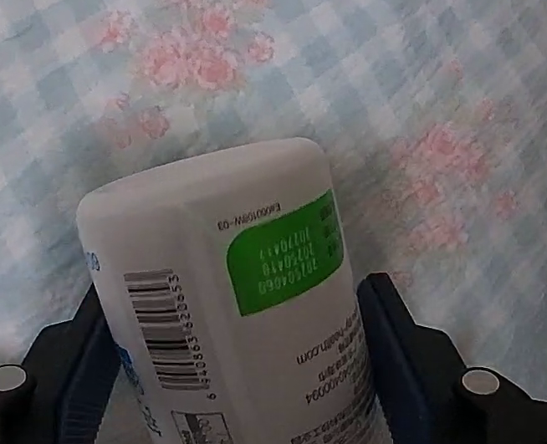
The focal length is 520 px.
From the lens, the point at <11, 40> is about 4 inches away.
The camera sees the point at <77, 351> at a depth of 3 inches.
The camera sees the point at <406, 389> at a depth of 3 inches.
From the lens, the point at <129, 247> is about 3 inches away.
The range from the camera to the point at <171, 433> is 3 inches.
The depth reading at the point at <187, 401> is 3 inches.
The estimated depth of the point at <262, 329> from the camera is 3 inches.
